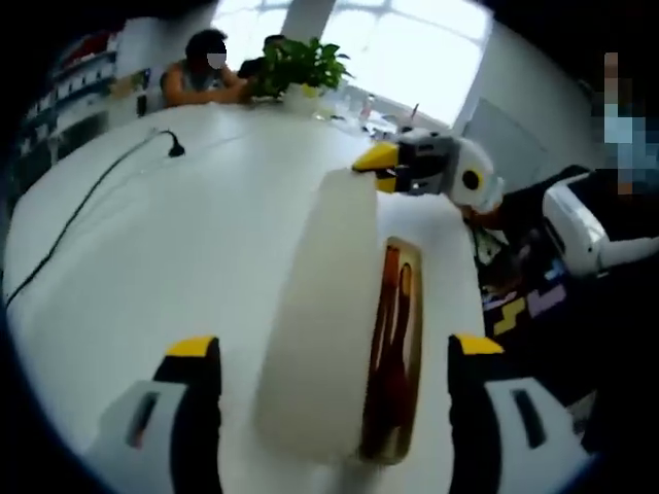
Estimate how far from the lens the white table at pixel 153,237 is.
0.185 meters.
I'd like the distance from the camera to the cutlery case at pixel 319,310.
0.111 meters.
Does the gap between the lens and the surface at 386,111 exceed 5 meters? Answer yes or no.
No.
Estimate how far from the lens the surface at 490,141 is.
1.533 meters.
